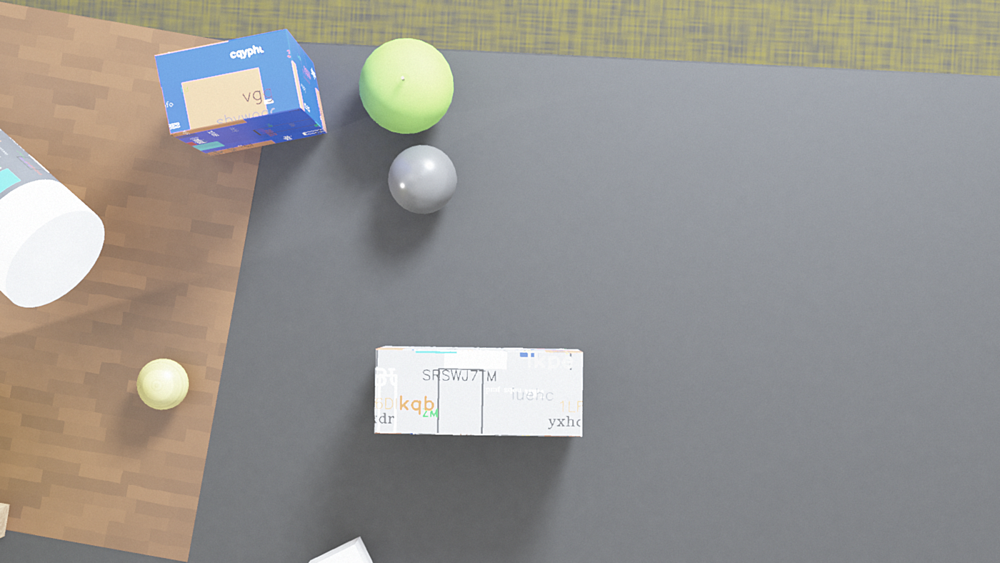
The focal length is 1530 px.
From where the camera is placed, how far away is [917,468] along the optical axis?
131.1 centimetres

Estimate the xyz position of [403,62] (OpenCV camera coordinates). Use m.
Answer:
(-0.078, -0.179, 1.249)

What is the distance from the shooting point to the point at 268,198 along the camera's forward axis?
51.92 inches

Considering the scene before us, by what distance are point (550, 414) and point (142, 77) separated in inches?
18.11

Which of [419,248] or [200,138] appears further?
[419,248]

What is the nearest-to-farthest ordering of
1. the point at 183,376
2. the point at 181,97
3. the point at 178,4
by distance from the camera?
the point at 181,97 → the point at 183,376 → the point at 178,4

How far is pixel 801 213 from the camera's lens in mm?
1316

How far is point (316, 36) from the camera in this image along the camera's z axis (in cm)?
207.8

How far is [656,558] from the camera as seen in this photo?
1.31 m

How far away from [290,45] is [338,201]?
0.625ft

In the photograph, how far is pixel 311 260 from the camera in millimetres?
1317

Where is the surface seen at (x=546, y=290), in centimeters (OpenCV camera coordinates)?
(4.0, 0.8, 131.6)

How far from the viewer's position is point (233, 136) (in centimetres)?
123.3

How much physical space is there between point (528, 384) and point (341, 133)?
28.2 centimetres

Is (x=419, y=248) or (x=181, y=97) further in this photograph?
(x=419, y=248)

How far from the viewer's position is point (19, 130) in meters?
1.32

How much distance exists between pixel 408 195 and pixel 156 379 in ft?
0.85
